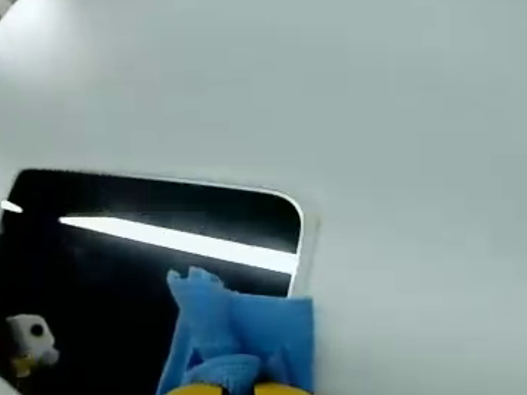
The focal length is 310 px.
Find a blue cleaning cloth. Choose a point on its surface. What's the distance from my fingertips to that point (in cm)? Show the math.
Where the fingertips would meet: pixel (247, 369), depth: about 12.8 cm
Blue cleaning cloth: pixel (234, 339), depth: about 11.3 cm
Forward = object depth - fingertip depth = 11.3 - 12.8 = -1.5 cm
Right of the fingertips: about -0.7 cm
Down from the fingertips: about -1.8 cm
Distance = sqrt(forward^2 + right^2 + down^2) = sqrt((-1.5)^2 + (-0.7)^2 + (-1.8)^2) = 2.4 cm
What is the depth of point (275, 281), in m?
0.13
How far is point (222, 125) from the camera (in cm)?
16.8
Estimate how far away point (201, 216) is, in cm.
15.2
